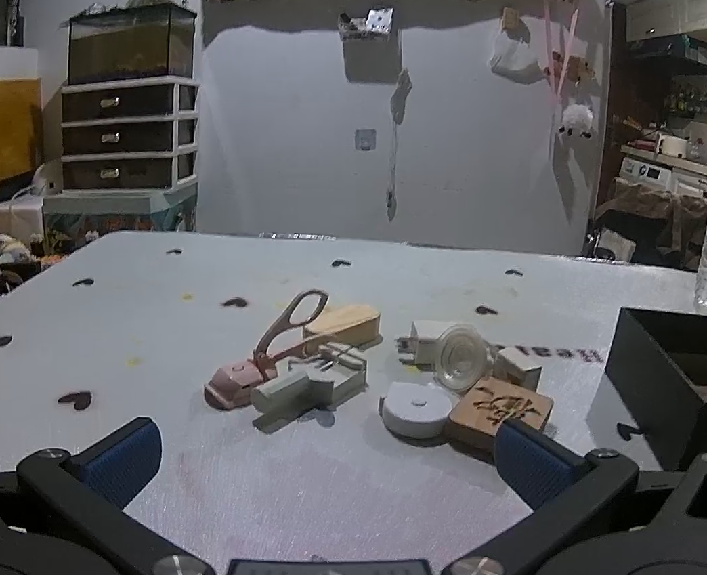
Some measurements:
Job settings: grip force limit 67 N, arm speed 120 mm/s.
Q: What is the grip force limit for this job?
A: 67 N
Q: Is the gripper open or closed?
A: It is open.
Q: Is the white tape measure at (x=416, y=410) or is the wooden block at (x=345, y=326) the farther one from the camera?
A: Between the white tape measure at (x=416, y=410) and the wooden block at (x=345, y=326), the greater distance from the camera belongs to the wooden block.
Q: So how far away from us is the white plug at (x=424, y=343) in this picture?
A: The range from the camera to the white plug at (x=424, y=343) is 44.7 cm.
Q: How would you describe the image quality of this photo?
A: The photo is somewhat soft and grainy, with dim indoor lighting.
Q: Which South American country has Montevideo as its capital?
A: Montevideo is the capital of Uruguay.
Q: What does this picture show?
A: A gripper faces a pale table with dark heart shapes, where small items including scissors and a wooden block are grouped near a black box, with a room behind.
